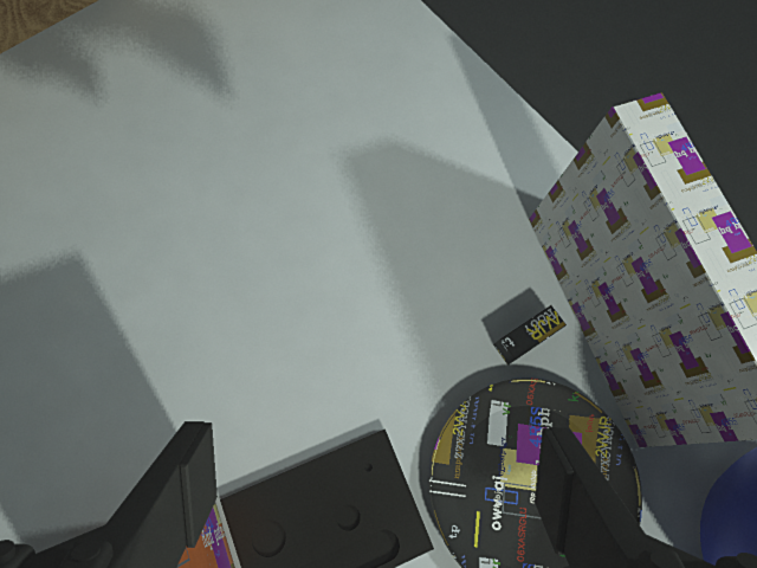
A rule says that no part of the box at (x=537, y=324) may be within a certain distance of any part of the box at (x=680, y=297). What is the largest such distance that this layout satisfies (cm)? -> 2.1 cm
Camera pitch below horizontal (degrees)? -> 72 degrees
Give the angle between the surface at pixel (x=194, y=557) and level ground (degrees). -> 90 degrees
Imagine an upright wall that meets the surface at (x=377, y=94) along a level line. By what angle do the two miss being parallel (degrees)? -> 90 degrees
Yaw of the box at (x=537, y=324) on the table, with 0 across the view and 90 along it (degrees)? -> 33 degrees
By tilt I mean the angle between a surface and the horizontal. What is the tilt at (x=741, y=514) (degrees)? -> 81 degrees
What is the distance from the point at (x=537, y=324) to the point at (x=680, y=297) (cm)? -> 12.8 cm
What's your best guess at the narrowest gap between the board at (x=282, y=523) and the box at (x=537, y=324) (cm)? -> 11.6 cm
